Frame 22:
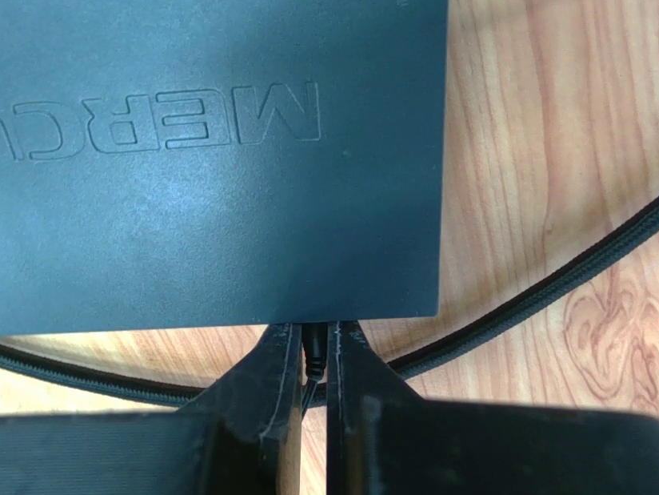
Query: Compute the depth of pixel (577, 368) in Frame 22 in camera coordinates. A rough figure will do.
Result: Roughly 16 cm.
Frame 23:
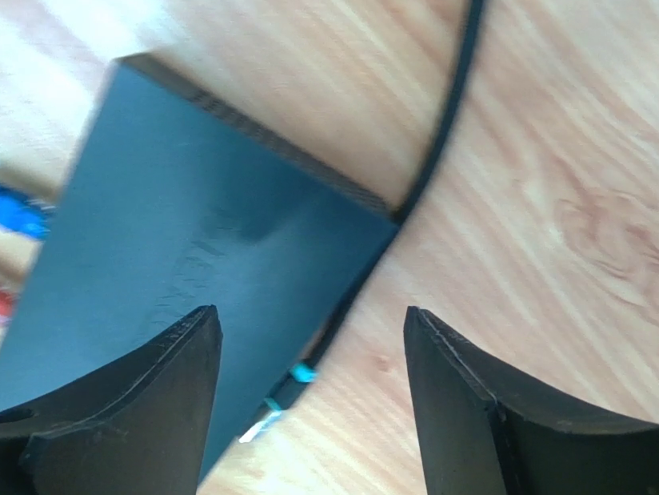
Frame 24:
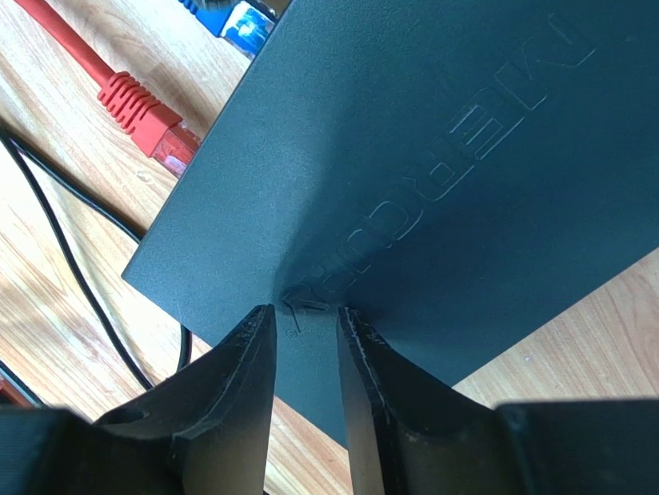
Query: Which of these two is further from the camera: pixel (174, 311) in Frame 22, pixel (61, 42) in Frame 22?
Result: Pixel (174, 311) in Frame 22.
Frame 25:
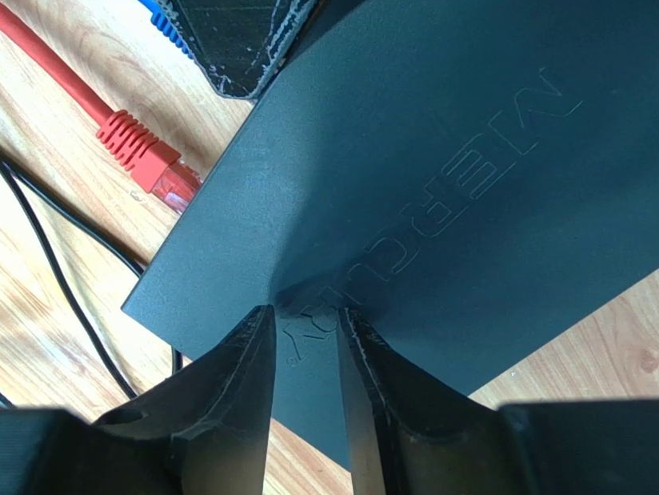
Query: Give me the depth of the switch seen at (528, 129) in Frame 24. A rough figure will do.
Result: Roughly 12 cm.
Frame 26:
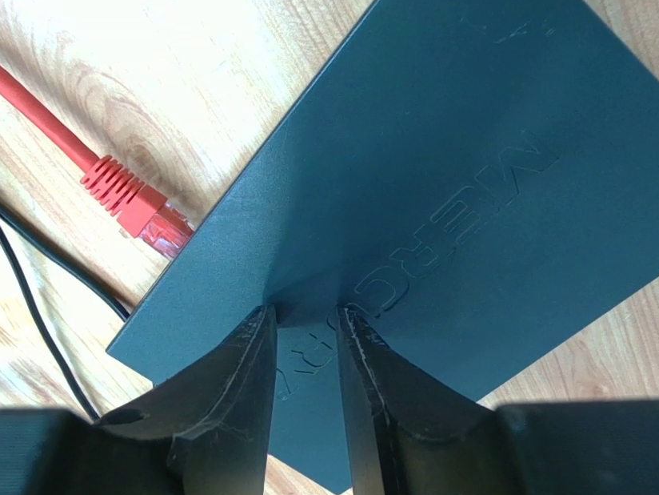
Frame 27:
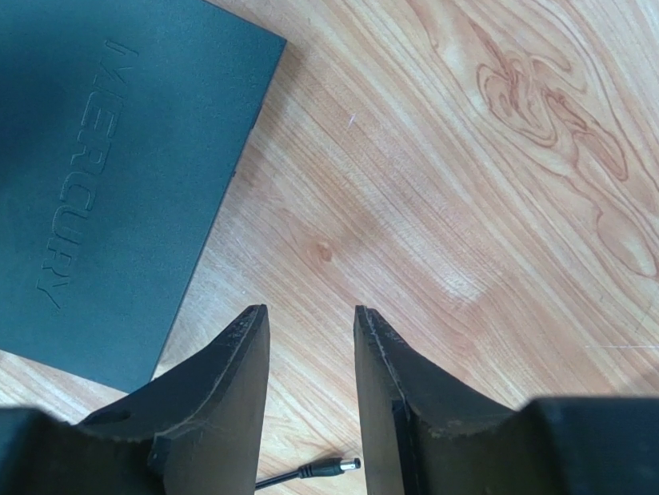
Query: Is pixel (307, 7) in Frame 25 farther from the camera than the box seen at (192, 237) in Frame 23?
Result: No.
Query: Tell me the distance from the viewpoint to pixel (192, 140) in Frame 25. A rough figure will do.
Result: Roughly 16 cm.
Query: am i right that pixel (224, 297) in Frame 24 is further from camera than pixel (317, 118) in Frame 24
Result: Yes.
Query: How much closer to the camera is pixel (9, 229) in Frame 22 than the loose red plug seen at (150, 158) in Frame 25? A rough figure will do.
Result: 4 cm.
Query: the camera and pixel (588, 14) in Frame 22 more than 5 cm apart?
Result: Yes.
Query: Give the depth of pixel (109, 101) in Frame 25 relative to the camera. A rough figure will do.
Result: Roughly 16 cm.
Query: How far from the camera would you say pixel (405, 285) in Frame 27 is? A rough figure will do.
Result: Roughly 24 cm.
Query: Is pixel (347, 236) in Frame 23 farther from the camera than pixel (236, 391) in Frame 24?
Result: Yes.
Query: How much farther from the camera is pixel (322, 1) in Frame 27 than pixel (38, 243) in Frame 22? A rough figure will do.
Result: 8 cm.
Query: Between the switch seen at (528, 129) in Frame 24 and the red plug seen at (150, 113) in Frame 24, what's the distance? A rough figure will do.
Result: Roughly 10 cm.
